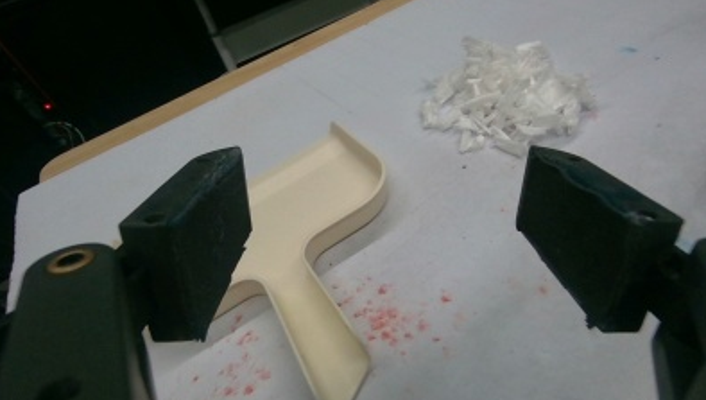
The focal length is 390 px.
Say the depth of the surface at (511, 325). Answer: About 6.9 in.
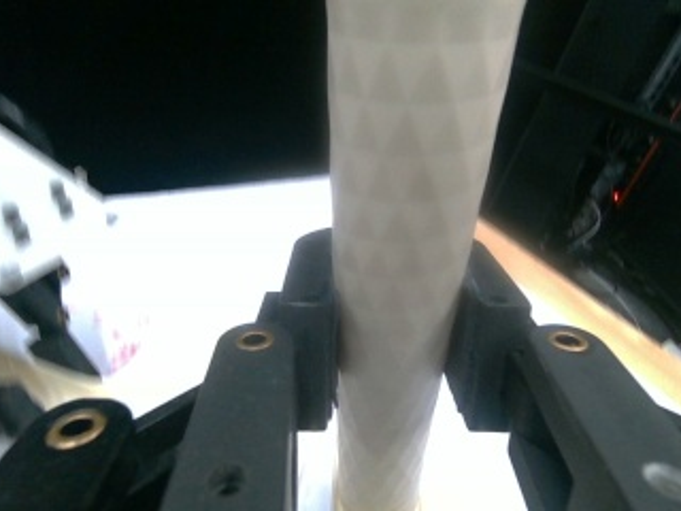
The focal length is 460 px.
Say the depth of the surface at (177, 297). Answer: About 13.0 in.
